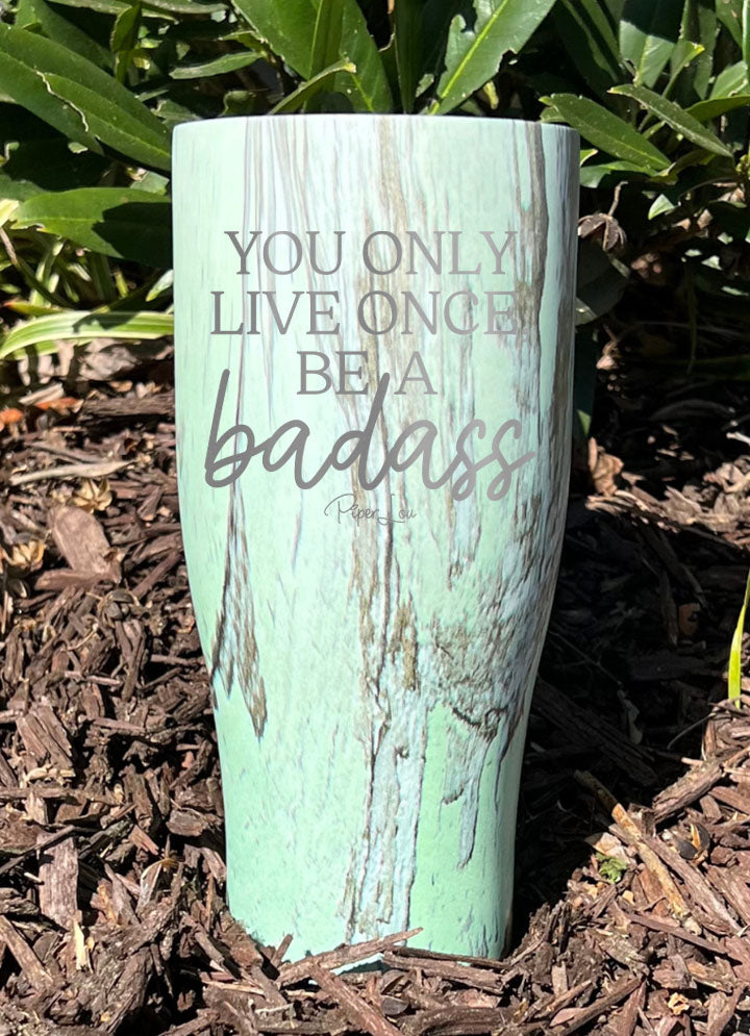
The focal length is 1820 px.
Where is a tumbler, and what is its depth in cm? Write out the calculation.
Location: (373, 501)
Endpoints: (367, 938), (373, 120)
Size in the image = sqrt((373 - 367)^2 + (938 - 120)^2) = 818 px
True size: about 20.5 cm
Depth = focal length * true size / size in the image = 1820 * 20.5 / 818 = 45.6 cm
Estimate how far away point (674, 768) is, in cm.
58.5
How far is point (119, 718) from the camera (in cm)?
57.2
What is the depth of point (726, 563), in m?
0.67
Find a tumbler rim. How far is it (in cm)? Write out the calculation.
Location: (375, 118)
Endpoints: (178, 124), (578, 133)
Size in the image = sqrt((578 - 178)^2 + (133 - 124)^2) = 400 px
True size: about 9.8 cm
Depth = focal length * true size / size in the image = 1820 * 9.8 / 400 = 44.6 cm
